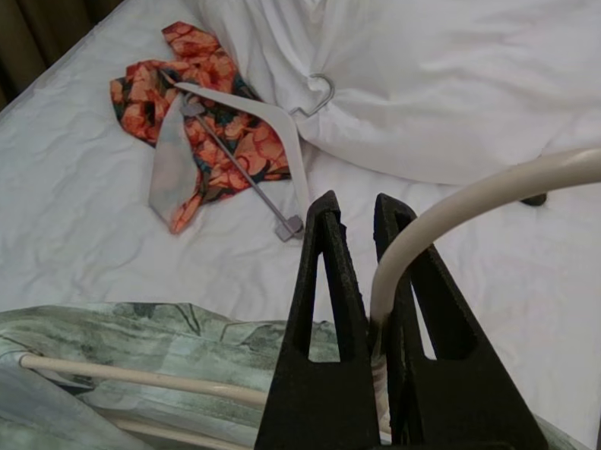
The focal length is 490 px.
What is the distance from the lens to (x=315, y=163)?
0.94 metres

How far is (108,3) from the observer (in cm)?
183.3

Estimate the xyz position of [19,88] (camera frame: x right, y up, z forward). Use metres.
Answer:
(-0.920, 0.448, 1.650)

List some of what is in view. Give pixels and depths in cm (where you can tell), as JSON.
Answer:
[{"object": "thick white hanger", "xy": [283, 122]}, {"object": "orange floral garment", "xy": [201, 121], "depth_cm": 95.1}]

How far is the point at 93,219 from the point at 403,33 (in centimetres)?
60.1

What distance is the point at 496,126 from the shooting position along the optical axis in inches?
32.06

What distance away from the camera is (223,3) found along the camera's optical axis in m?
1.00

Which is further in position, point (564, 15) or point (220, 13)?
point (220, 13)

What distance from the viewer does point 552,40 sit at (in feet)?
2.61

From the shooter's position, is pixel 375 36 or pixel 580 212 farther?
pixel 580 212

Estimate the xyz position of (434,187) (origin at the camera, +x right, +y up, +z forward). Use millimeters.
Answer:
(255, 73, 929)

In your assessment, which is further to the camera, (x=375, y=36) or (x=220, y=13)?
(x=220, y=13)

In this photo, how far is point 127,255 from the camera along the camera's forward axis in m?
0.82

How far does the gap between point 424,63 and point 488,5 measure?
0.14 metres

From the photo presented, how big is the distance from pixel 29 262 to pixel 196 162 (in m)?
0.31

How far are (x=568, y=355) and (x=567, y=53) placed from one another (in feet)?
1.64

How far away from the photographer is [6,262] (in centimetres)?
80.0

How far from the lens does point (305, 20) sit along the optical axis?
85.8cm
